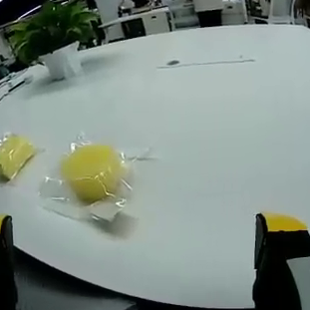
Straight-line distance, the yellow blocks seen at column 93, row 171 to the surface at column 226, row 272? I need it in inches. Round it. Looks like 7 in.
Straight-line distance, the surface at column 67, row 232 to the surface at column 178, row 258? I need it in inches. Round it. Looks like 5 in.
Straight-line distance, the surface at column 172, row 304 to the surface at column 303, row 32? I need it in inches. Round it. Looks like 42 in.
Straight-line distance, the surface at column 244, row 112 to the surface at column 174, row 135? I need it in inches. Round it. Looks like 5 in.
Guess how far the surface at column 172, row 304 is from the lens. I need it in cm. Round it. Roughly 16 cm from the viewpoint.
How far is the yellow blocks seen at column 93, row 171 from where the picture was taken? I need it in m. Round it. 0.25 m or so.
